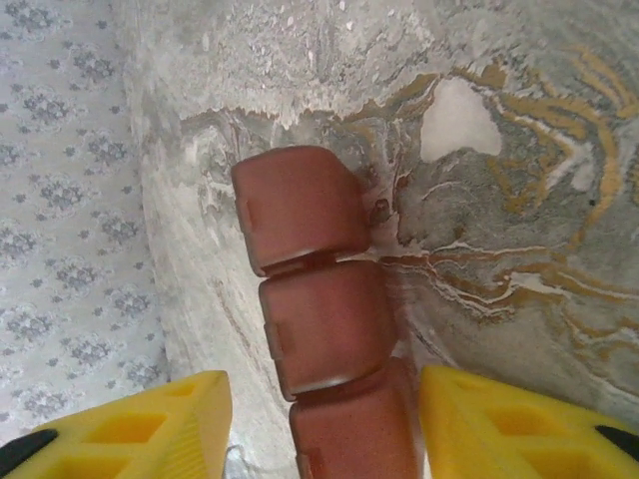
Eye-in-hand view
Between the reddish-brown compartment strip at (315, 318) and the spot at pixel (214, 75), the one lying at greater depth is the spot at pixel (214, 75).
In terms of distance to the camera, between the spot at pixel (348, 80) and the spot at pixel (469, 305) the larger belongs to the spot at pixel (348, 80).
The spot at pixel (477, 381) appears at a camera distance of three inches.
